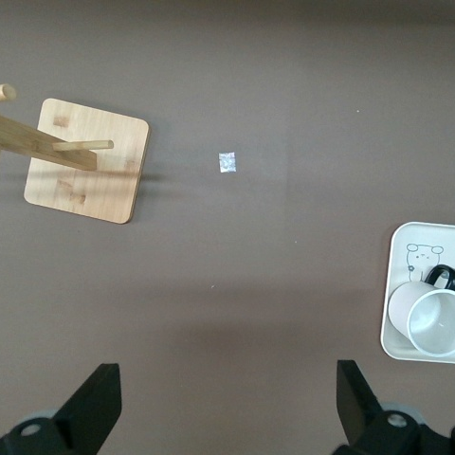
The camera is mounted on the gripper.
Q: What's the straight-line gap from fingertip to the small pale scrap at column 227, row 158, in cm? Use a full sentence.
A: The small pale scrap at column 227, row 158 sits 44.0 centimeters from the gripper's fingertips.
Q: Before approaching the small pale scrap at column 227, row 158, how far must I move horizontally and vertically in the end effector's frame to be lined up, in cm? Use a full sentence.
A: Aligning the claw with the small pale scrap at column 227, row 158 in the end effector's frame takes 3.2 centimeters left and 13.9 centimeters up.
